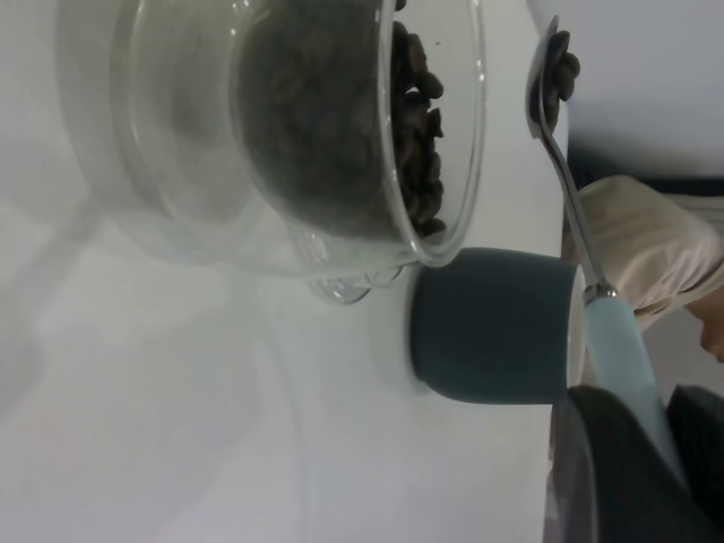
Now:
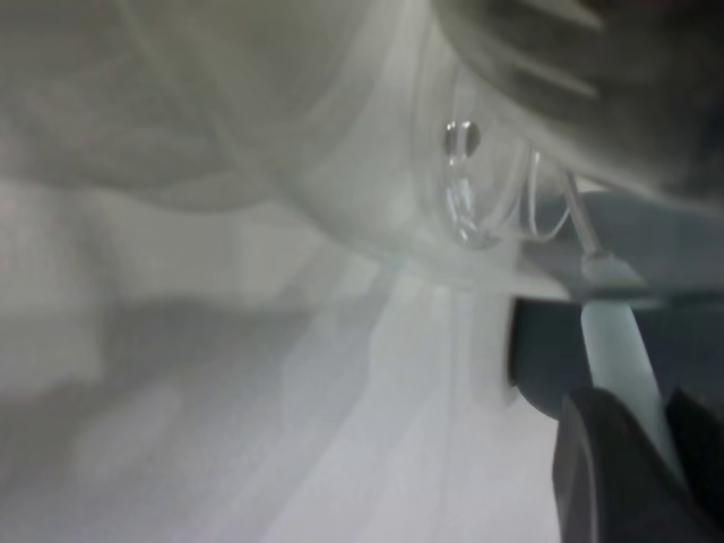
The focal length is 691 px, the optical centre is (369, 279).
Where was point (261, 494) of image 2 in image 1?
[242, 429]
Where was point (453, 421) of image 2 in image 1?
[374, 404]
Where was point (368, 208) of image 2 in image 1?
[286, 267]
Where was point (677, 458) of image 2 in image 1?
on the gripper
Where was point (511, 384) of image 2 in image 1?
[421, 382]
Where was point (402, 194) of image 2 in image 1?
[307, 257]
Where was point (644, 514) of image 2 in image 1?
on the gripper
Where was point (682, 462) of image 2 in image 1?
on the gripper
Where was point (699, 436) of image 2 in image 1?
on the gripper
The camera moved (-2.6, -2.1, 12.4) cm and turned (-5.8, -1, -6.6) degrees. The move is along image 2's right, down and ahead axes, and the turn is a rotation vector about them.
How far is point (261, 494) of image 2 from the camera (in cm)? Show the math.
Match in image 1: (242, 429)
Lens distortion: small
Corrected for the turn = (242, 429) rotated by (5.8, 1, 6.6) degrees = (244, 342)
Disparity in y = 342 - 494 = -152 px
Pixels from centre = 342 - 279 = 63 px
Depth = (focal length * move down - pixels from centre * move ahead) / disparity = (691 * (-2.1) - 63 * 12.4) / (-152) = (-1451.1 - 781.2) / (-152) = -2232.3 / (-152) = 14.7 cm
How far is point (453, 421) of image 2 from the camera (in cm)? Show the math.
Match in image 1: (374, 404)
Lens distortion: small
Corrected for the turn = (374, 404) rotated by (5.8, 1, 6.6) degrees = (376, 333)
Disparity in y = 333 - 421 = -88 px
Pixels from centre = 333 - 279 = 54 px
Depth = (focal length * move down - pixels from centre * move ahead) / disparity = (691 * (-2.1) - 54 * 12.4) / (-88) = (-1451.1 - 669.6) / (-88) = -2120.7 / (-88) = 24.1 cm
